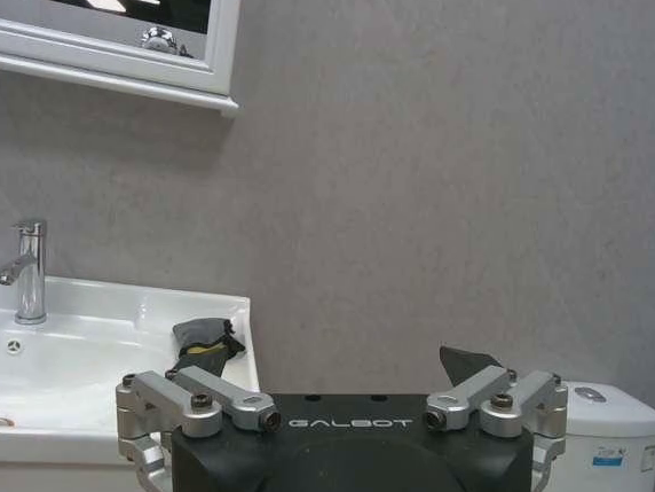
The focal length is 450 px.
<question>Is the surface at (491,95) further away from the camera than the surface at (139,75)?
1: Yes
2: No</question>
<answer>1</answer>
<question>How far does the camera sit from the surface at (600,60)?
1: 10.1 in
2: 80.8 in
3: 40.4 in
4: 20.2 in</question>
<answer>3</answer>
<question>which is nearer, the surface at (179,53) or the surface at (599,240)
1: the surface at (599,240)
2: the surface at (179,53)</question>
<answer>2</answer>
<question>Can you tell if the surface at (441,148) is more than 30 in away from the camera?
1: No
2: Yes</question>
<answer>2</answer>
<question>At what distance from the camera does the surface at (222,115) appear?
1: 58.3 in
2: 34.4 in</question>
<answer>2</answer>
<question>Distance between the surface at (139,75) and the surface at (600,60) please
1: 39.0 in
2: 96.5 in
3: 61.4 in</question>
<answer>1</answer>
